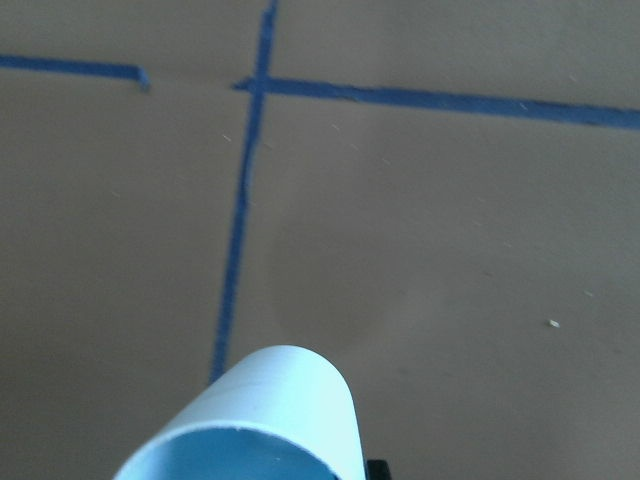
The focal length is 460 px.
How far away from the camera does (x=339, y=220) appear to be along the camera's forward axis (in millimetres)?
278

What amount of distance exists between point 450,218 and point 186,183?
0.170m

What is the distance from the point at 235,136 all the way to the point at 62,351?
0.201 m

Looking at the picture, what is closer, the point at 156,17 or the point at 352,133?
the point at 352,133

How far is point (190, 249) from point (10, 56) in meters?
0.210

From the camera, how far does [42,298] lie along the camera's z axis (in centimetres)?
33.8

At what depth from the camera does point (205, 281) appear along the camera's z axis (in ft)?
0.991

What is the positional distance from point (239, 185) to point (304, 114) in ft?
0.199

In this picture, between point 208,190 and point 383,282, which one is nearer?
point 383,282

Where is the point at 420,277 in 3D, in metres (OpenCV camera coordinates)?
(0.057, 0.022, 0.265)

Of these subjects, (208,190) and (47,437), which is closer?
(208,190)

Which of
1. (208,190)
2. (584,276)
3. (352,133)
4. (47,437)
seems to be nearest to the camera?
(584,276)

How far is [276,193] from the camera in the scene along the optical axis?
0.947 feet

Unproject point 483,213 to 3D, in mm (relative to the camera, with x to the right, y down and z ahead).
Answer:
(90, -14, 256)

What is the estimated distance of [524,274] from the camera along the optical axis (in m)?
0.251

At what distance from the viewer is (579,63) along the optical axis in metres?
0.243

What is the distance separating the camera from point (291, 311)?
0.286 meters

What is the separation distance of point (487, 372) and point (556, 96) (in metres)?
0.154

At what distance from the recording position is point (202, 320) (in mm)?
303

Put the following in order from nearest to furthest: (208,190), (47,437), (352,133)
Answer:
(352,133) < (208,190) < (47,437)

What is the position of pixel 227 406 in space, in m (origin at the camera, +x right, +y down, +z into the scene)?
(-0.025, 0.045, 0.124)

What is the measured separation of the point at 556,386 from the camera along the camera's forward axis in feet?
0.807

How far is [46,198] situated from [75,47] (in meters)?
0.110
